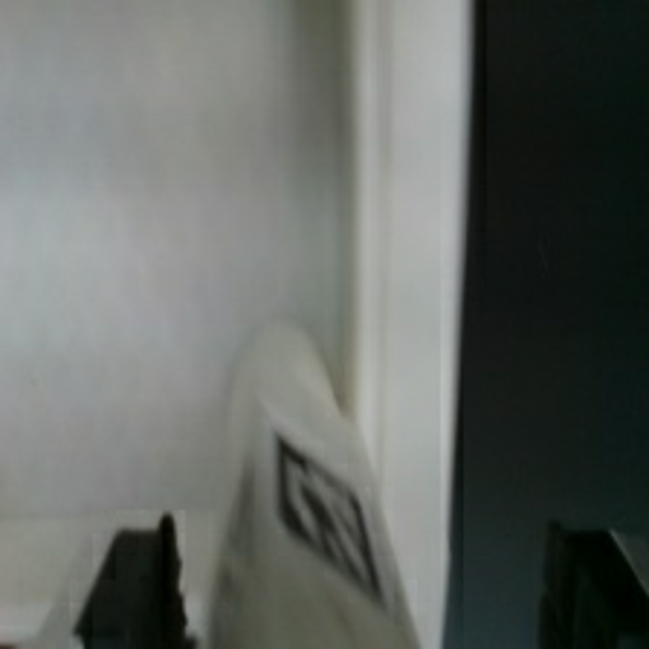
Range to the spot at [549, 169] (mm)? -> Approx. 149 mm.
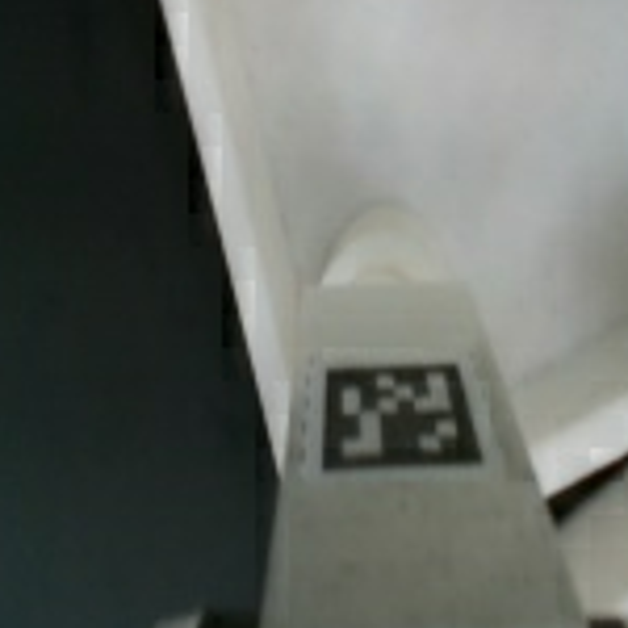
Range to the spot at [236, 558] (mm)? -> Approx. 179 mm.
